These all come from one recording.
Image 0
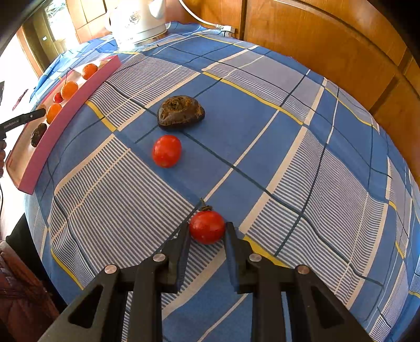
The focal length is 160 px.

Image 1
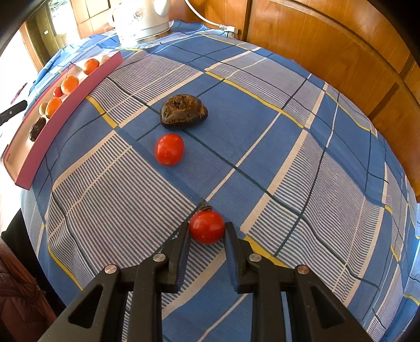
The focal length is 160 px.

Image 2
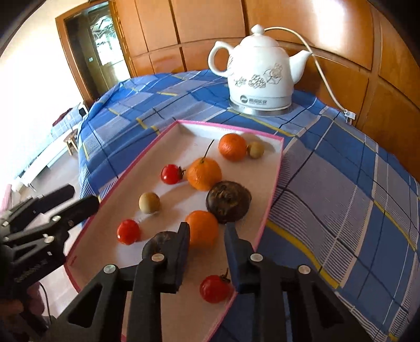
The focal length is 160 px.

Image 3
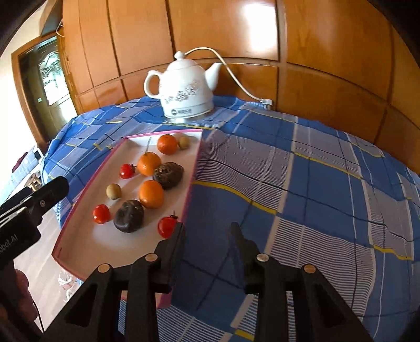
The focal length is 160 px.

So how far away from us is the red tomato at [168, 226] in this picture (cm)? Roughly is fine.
Roughly 17 cm
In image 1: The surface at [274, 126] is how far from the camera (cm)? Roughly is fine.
Roughly 17 cm
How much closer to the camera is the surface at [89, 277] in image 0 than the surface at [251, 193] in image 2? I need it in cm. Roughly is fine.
9 cm
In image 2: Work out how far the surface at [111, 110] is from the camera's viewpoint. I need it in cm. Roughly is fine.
Roughly 51 cm
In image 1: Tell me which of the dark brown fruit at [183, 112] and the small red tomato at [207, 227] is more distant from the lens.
The dark brown fruit
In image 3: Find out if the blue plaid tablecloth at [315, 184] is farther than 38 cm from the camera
No
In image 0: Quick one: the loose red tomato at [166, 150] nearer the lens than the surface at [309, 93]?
Yes
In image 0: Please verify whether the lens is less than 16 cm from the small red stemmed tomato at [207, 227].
Yes
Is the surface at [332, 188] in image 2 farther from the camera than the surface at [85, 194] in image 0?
Yes
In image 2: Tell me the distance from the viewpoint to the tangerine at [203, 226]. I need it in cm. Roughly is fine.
Roughly 14 cm
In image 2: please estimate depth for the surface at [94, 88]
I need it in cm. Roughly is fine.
Roughly 265 cm
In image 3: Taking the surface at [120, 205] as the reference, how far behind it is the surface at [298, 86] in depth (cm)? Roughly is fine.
Roughly 14 cm
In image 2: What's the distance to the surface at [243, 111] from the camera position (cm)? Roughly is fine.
Roughly 31 cm
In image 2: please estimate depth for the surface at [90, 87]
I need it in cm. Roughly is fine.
Roughly 250 cm
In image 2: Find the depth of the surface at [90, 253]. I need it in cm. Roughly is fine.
Roughly 16 cm
